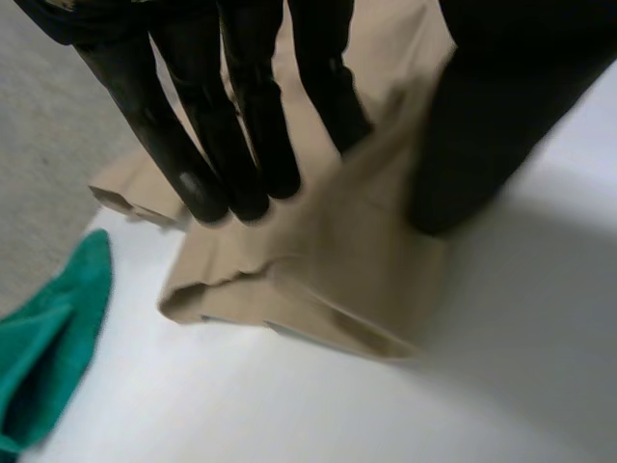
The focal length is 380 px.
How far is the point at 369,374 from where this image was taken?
0.475 ft

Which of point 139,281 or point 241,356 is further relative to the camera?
point 139,281

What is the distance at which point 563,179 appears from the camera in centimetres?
14.8

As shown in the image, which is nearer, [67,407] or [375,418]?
[375,418]

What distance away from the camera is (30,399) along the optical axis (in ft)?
0.94

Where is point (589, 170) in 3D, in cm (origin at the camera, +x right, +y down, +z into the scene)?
(10.9, -2.5, 14.6)

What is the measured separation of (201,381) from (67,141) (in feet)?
1.75

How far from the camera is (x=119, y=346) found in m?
0.28

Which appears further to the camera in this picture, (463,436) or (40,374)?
(40,374)

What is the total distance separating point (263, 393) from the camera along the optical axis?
168 millimetres

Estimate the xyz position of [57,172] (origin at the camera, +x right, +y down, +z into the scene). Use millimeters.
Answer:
(-385, -96, 573)

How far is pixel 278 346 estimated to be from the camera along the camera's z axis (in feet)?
0.58

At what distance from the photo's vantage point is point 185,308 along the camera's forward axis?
9.36 inches

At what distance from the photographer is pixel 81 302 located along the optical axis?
13.04 inches

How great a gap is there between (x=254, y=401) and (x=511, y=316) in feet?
0.37

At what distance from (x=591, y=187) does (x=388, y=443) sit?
0.394ft

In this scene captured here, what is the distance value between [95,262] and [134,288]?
0.09 metres

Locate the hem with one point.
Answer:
(318, 280)
